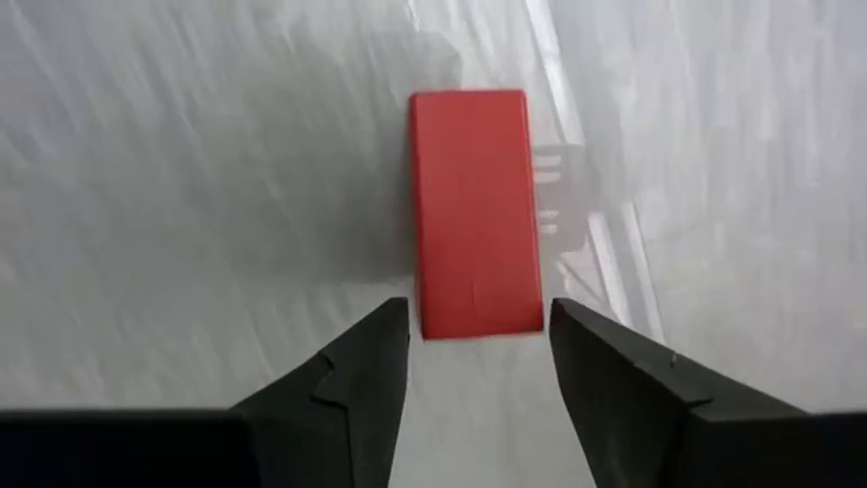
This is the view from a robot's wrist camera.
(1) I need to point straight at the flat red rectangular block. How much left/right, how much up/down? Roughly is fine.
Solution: 0.00 m to the left / 0.03 m up
